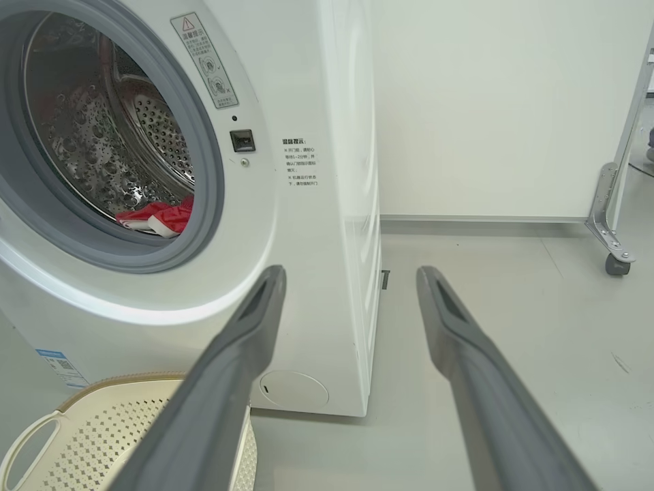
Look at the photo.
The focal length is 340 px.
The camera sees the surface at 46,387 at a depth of 67.8 cm.
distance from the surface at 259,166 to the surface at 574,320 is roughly 71.6 cm
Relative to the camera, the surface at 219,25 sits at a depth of 26.8 cm.
